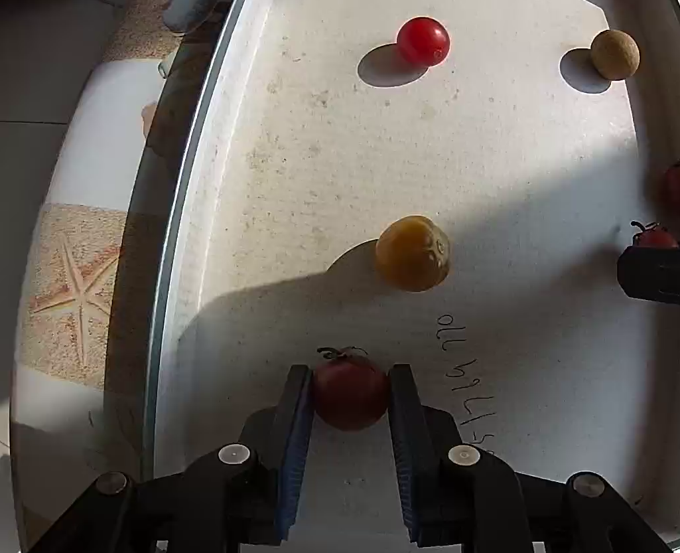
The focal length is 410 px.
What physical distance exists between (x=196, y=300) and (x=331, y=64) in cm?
10.1

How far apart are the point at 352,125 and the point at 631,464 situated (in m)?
0.182

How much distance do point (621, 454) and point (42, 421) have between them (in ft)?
0.776

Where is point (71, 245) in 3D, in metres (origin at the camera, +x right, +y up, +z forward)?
(-0.103, 0.011, 0.133)

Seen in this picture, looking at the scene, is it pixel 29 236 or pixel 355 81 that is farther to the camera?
pixel 29 236

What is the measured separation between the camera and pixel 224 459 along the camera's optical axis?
7.2 cm

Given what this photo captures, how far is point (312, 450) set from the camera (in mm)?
128

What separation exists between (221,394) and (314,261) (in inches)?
2.15

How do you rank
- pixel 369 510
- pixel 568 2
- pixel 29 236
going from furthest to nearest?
pixel 29 236 > pixel 568 2 > pixel 369 510

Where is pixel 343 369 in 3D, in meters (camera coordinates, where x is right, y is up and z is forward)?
(0.001, -0.026, 0.113)

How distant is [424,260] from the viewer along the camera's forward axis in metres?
0.116

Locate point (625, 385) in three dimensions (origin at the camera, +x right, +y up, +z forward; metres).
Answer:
(0.115, -0.045, 0.133)

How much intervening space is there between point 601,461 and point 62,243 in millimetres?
231

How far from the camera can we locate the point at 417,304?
0.134 m

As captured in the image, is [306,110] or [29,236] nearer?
[306,110]

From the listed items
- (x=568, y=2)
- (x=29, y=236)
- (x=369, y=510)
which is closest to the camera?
(x=369, y=510)

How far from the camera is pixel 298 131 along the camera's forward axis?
0.140 m

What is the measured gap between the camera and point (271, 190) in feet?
0.451

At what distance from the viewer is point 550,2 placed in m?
0.155

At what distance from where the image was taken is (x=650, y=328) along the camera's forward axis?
5.35 inches

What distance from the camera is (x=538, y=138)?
143 mm

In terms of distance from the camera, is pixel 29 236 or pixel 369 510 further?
pixel 29 236

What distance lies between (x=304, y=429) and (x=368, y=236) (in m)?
0.067
